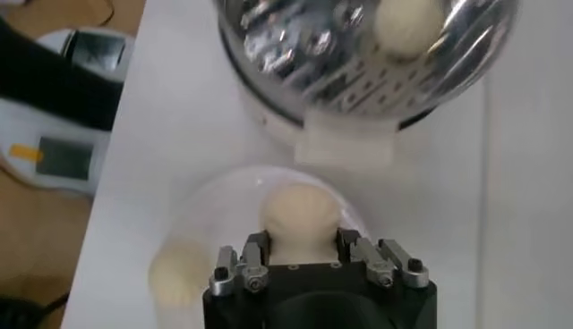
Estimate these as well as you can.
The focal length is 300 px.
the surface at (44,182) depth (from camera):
34.3 inches
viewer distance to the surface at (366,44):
13.3 inches
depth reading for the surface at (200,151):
17.9 inches
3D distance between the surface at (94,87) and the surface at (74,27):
22.5 inches
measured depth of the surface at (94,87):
33.2 inches
